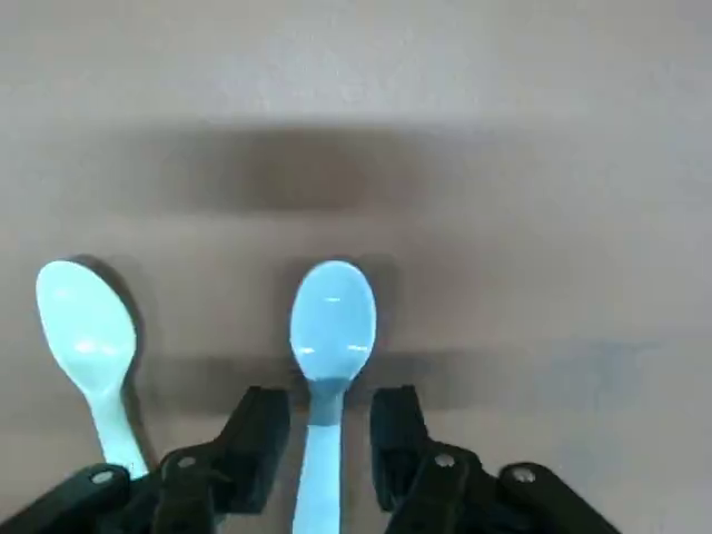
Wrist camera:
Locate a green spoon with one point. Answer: column 87, row 334
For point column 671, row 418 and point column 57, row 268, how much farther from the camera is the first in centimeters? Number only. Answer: 4.0
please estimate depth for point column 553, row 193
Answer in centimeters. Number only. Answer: 15.9
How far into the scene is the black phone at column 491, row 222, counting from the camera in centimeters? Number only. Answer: Black phone not visible.
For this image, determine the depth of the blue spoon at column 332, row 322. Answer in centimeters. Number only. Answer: 16.1
